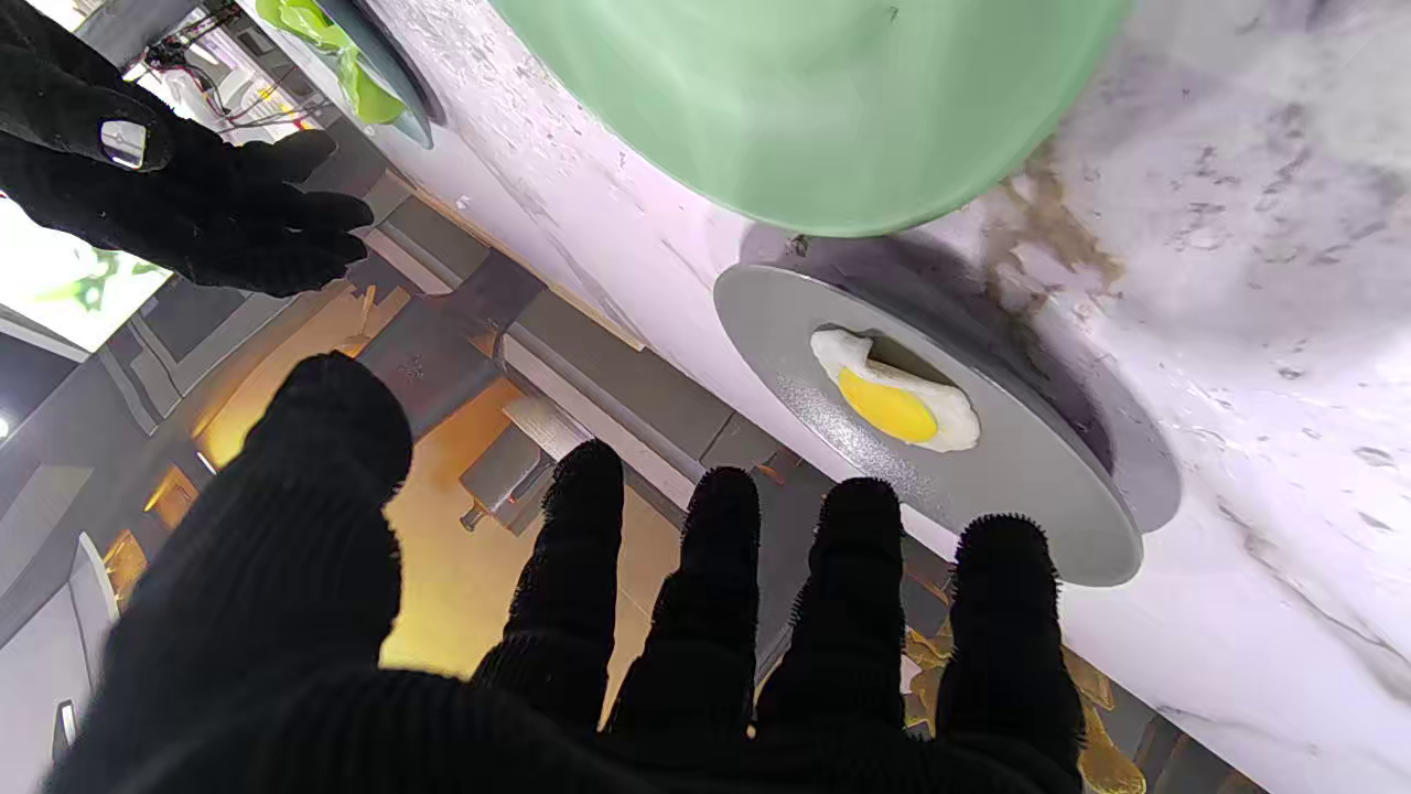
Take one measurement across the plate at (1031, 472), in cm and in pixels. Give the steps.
Real span ≈ 16.7 cm
Edge pixels: (718, 280), (1141, 554)
Span in the image = √((1141 - 718)² + (554 - 280)²) = 504 px
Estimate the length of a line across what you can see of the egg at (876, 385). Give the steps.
Real span ≈ 7.4 cm
Edge pixels: (811, 348), (977, 442)
Span in the image = √((977 - 811)² + (442 - 348)²) = 191 px
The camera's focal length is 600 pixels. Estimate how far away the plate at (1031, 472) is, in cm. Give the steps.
Distance from the camera = focal length × real span / span in the image = 600 × 16.7 / 504 = 19.9 cm
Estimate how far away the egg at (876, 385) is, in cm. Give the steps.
Distance from the camera = focal length × real span / span in the image = 600 × 7.4 / 191 = 23.2 cm
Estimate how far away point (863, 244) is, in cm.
18.5
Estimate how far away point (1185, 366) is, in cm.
13.2
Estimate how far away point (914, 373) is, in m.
0.217
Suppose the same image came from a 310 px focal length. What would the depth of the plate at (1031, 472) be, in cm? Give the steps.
Distance from the camera = focal length × real span / span in the image = 310 × 16.7 / 504 = 10.3 cm
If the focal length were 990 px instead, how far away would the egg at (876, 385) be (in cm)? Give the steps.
Distance from the camera = focal length × real span / span in the image = 990 × 7.4 / 191 = 38.4 cm
